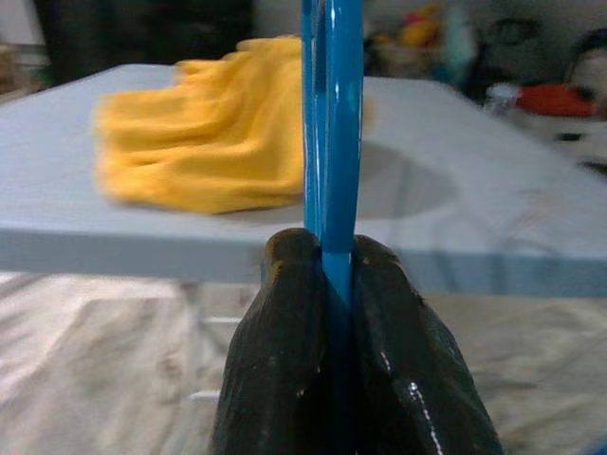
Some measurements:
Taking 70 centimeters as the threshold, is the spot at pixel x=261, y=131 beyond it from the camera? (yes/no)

no

